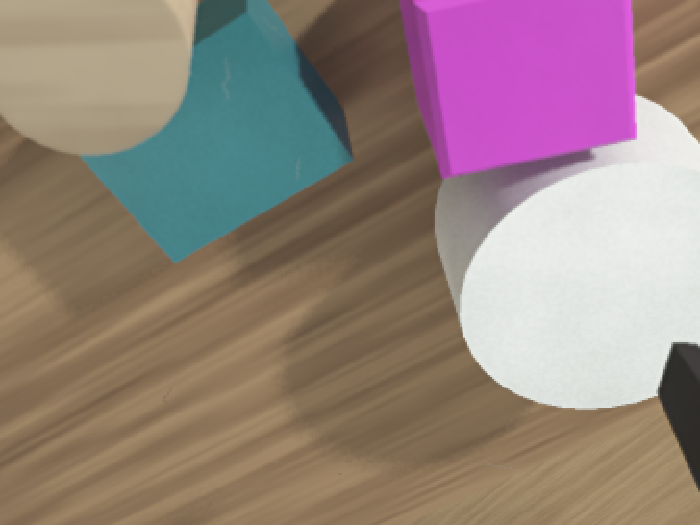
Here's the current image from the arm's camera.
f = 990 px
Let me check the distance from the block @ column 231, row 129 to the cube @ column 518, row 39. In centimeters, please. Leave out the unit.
4.9
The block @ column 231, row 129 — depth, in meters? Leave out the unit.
0.166
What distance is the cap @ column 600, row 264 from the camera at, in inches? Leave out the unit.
7.0
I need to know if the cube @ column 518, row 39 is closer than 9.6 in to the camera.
Yes
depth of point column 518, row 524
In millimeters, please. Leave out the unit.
260
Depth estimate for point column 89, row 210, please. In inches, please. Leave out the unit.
7.7
